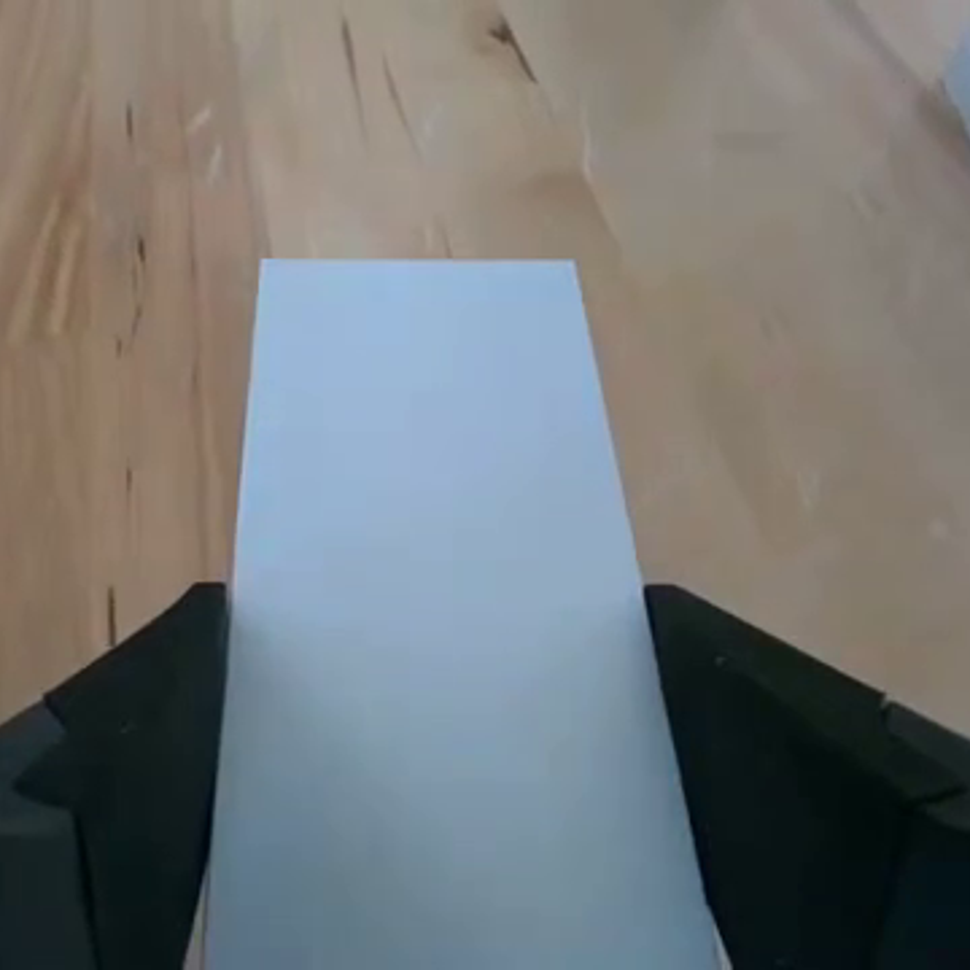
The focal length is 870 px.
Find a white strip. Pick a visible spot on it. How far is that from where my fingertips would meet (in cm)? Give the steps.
Where the fingertips would meet: pixel (448, 634), depth ≈ 10.9 cm
White strip: pixel (454, 833), depth ≈ 8.4 cm
Ahead = object depth - fingertip depth = 8.4 - 10.9 = -2.5 cm
Right of the fingertips ≈ -0.2 cm
Down from the fingertips ≈ 1.5 cm
Straight-line distance = sqrt(ahead^2 + right^2 + down^2) = sqrt((-2.5)^2 + (-0.2)^2 + 1.5^2) = 2.9 cm
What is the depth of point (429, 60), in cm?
26.7
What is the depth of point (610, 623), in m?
0.097
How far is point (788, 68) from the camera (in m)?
0.280
